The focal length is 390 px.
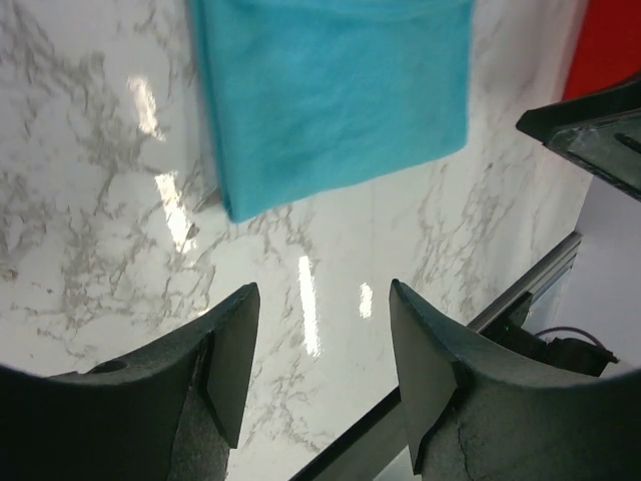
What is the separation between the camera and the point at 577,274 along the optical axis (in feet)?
2.57

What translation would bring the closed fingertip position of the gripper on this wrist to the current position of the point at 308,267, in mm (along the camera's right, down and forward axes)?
(-10, -2, 114)

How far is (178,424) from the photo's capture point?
0.223 feet

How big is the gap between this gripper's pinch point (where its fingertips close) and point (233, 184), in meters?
0.07

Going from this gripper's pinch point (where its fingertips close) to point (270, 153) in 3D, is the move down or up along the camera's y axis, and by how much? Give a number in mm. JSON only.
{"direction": "up", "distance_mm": 60}

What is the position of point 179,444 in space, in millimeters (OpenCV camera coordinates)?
(-26, 36, 69)

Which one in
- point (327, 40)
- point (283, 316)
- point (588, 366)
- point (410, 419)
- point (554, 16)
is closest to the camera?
point (410, 419)

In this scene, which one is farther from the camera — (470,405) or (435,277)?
(435,277)

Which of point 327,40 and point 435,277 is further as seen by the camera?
point 435,277

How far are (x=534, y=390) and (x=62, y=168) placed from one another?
168mm

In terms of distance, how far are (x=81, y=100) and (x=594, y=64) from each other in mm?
455

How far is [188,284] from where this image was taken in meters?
0.21

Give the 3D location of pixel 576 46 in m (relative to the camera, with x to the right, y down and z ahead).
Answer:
(0.257, -0.200, 0.398)

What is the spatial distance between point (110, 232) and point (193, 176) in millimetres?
44

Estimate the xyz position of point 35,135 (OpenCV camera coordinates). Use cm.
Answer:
(-10.4, -3.8, 13.8)

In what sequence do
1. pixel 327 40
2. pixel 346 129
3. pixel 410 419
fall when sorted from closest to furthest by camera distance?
pixel 410 419
pixel 327 40
pixel 346 129

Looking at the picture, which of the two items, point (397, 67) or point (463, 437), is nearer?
point (463, 437)

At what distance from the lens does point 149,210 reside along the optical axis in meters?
0.18

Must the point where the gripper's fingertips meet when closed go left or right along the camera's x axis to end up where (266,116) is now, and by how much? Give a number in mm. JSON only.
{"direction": "left", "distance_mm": 26}

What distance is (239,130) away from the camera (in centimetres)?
17.5

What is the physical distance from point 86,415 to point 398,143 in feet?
0.71

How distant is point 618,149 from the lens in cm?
22.8

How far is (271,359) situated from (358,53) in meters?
0.20

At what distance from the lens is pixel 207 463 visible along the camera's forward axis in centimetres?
8.4

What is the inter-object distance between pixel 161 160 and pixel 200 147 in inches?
0.74

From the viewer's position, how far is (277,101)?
181 millimetres

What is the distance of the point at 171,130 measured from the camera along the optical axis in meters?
0.17
